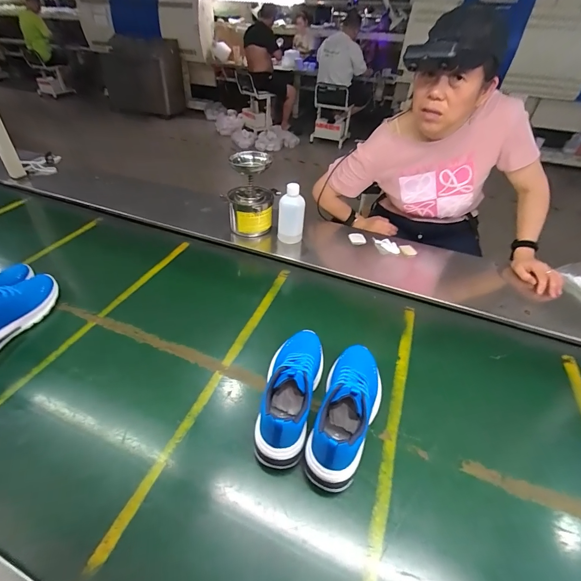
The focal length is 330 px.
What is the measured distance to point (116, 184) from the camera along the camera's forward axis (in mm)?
1219

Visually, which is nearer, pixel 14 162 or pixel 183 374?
pixel 183 374

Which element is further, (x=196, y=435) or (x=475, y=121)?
(x=475, y=121)

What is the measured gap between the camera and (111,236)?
1.015 m

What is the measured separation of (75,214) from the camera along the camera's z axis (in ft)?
3.735

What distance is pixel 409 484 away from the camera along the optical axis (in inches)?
21.80

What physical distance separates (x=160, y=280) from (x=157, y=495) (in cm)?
55.4

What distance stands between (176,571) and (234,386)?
0.279 m

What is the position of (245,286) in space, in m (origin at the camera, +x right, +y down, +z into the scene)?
(-0.129, -0.014, 0.928)

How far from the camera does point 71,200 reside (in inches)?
44.04

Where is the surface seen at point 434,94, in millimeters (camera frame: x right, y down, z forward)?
(314, -429, 718)

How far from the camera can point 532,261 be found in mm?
936

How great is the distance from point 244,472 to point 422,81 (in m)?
0.874

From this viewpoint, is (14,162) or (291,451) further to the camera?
(14,162)

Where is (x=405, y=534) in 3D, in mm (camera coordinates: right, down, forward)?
(168, 357, 507)

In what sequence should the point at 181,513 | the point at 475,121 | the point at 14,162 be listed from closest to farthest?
the point at 181,513 → the point at 475,121 → the point at 14,162

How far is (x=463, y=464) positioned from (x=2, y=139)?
1.579m

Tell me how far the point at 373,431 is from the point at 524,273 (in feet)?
2.178

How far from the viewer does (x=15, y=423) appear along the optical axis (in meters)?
0.586

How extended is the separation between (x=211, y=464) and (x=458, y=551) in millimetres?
390

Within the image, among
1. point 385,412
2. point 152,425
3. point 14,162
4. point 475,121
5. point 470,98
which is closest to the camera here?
point 152,425

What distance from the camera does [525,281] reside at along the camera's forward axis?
3.063 feet

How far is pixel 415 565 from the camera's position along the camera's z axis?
1.593ft
